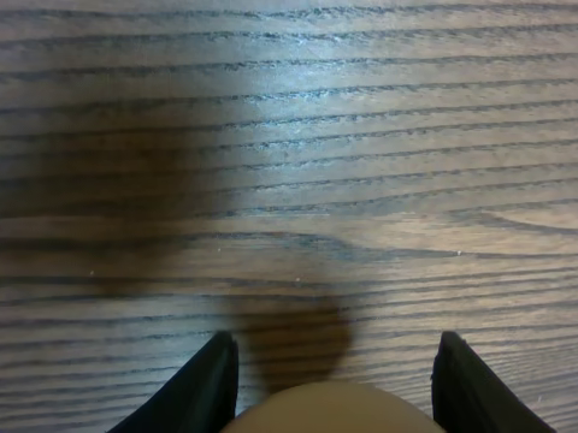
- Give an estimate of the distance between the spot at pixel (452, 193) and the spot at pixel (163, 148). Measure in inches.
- 3.5 inches
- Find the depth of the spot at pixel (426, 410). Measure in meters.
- 0.144 meters
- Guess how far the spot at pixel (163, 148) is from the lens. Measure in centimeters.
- 10.6 centimeters
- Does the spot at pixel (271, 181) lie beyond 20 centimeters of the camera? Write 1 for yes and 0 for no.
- 0
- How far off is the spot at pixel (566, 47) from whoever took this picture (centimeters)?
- 12.3 centimeters
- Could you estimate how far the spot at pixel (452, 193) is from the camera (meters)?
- 0.126 meters
